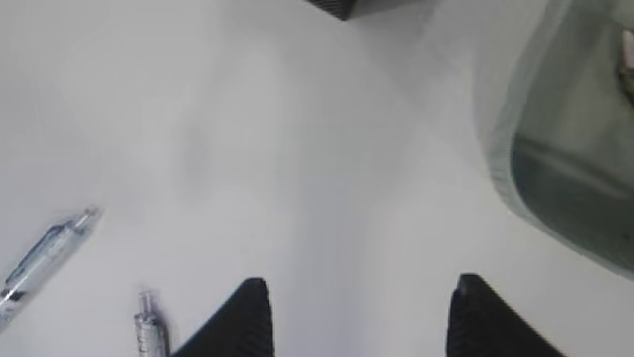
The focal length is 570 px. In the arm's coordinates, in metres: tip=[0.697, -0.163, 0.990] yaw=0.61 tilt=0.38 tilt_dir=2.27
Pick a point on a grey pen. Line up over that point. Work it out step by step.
Grey pen: pixel (154, 348)
Going straight down, the gripper lands at: (361, 201)
Error right in the image: about -0.112 m
Error up in the image: about -0.078 m
Image right, in the arm's axes = (cos(yaw), sin(yaw)) = (cos(0.61), sin(0.61)) = (0.820, 0.573)
Image up, in the arm's axes = (-sin(yaw), cos(yaw)) = (-0.573, 0.820)
Move = error right * image right + error up * image up = -0.112 * (0.820, 0.573) + (-0.078) * (-0.573, 0.820) = (-0.047, -0.128) m
Goal = tip + move = (0.697, -0.163) + (-0.047, -0.128) = (0.650, -0.291) m
Distance to move = sqrt((-0.047)^2 + (-0.128)^2) = 0.136 m
Lined up already (within 0.02 m)? 0.136 >= 0.02, so no
